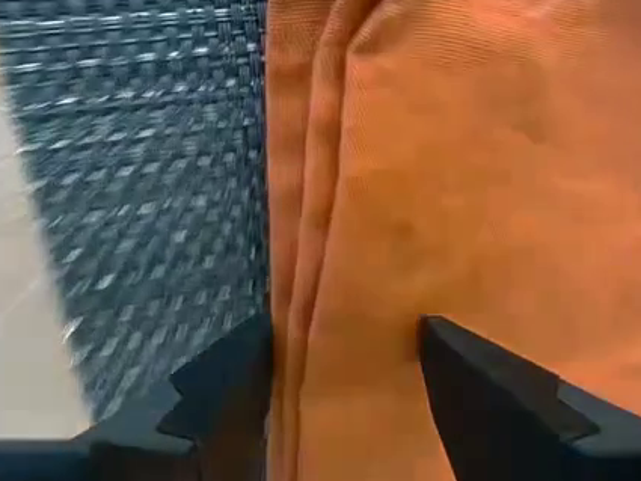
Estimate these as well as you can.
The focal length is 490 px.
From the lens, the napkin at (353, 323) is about 10.3 cm away.
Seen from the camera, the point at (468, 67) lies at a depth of 10.6 cm.
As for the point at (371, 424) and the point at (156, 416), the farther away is the point at (371, 424).
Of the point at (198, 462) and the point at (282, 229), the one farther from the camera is the point at (282, 229).
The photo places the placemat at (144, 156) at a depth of 9.4 cm.
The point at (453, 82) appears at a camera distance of 10.6 cm.
